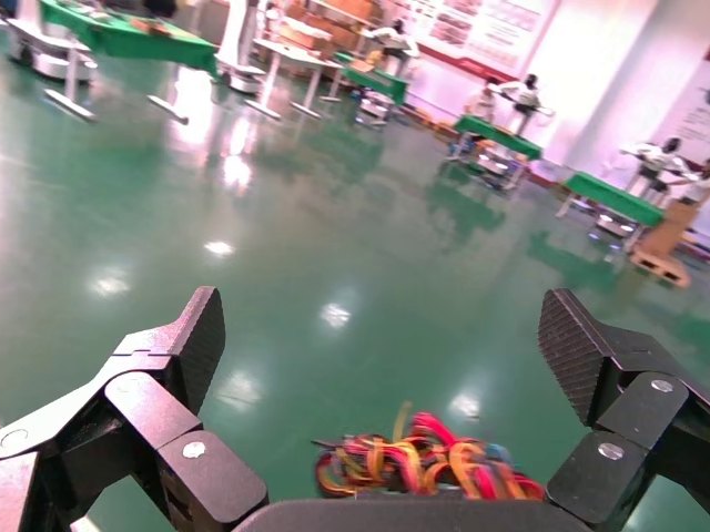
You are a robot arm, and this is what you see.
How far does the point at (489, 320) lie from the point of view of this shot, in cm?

275.1 cm

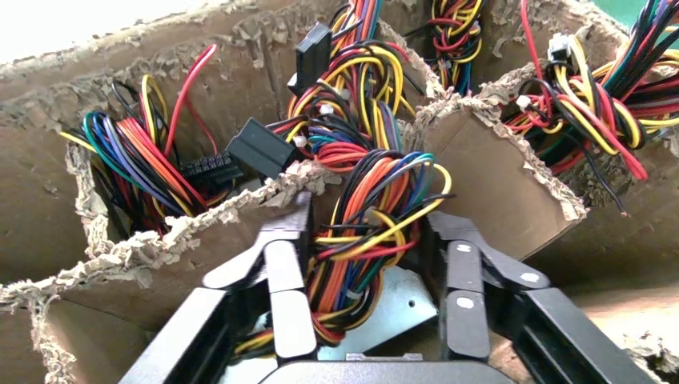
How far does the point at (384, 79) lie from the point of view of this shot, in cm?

16.2 cm

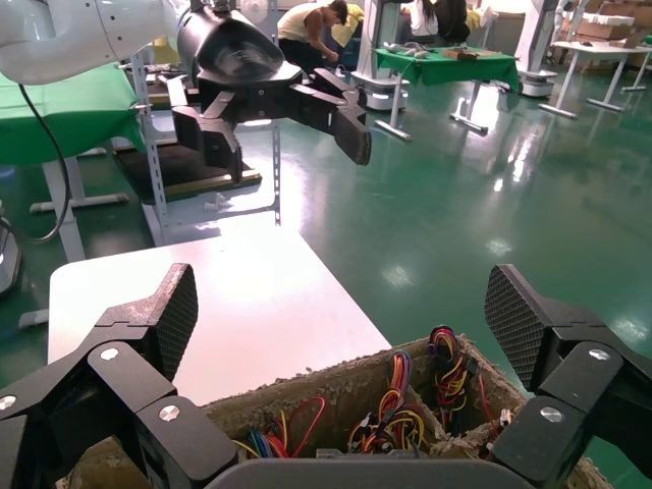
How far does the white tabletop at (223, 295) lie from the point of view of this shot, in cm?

89.5 cm

